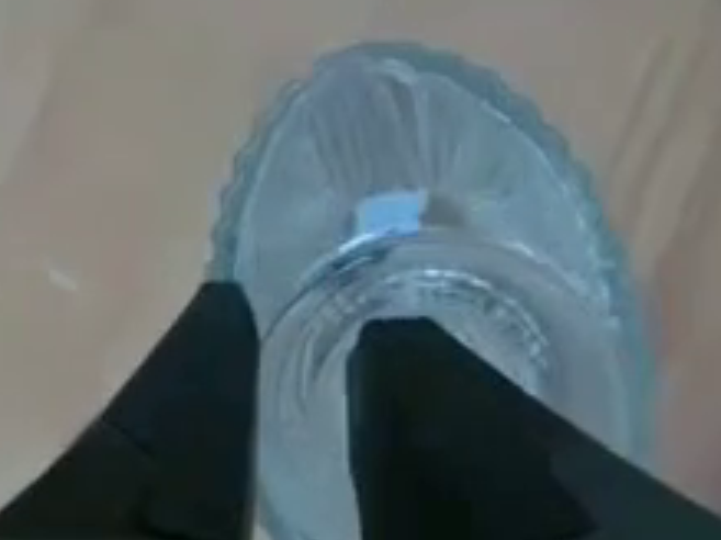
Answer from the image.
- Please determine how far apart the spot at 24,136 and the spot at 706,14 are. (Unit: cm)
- about 11.6 cm
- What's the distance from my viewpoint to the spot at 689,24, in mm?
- about 186 mm
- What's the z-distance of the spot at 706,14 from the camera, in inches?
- about 7.3 in
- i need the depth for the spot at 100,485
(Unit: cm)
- about 6.6 cm
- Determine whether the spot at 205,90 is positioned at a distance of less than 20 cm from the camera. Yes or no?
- yes
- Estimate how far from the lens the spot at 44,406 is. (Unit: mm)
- about 169 mm
